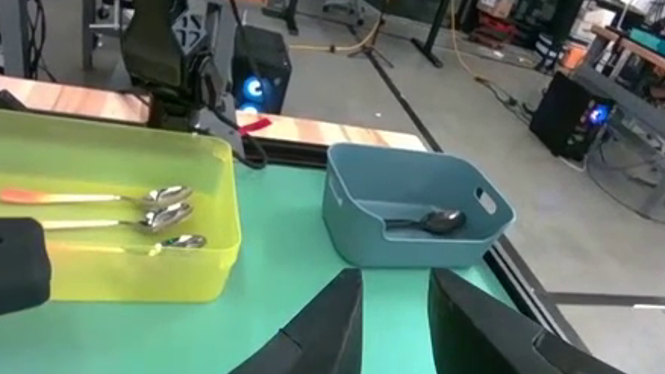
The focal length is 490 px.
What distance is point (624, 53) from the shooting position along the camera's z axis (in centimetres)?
344.4

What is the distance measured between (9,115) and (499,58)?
5.368 meters

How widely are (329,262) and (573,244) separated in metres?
2.241

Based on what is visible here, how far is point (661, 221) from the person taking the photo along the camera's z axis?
2903 millimetres

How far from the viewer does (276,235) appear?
53.7cm

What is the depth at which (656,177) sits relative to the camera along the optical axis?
3.249 m

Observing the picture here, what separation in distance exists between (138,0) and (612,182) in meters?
3.447

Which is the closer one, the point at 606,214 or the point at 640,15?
the point at 606,214

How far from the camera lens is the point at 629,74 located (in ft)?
11.330

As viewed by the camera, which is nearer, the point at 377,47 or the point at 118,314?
the point at 118,314

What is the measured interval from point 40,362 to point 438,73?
430.5 centimetres

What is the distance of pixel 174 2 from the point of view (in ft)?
1.531

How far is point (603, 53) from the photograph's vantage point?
3.482m

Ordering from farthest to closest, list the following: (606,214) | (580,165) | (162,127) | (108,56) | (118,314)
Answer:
1. (580,165)
2. (606,214)
3. (108,56)
4. (162,127)
5. (118,314)

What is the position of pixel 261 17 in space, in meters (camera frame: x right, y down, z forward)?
(-0.589, -1.415, 4.223)

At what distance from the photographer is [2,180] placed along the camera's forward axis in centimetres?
49.9

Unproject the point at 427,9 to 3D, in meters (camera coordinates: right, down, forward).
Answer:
(0.962, -1.772, 4.967)

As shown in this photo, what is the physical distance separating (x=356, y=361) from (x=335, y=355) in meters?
0.018

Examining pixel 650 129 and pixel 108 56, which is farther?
pixel 650 129

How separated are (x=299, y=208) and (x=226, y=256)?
0.199 m

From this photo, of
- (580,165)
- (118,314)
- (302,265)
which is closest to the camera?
(118,314)

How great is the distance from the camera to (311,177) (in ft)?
2.170

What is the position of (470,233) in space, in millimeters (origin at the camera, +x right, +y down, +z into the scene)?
(171, 58, 600)
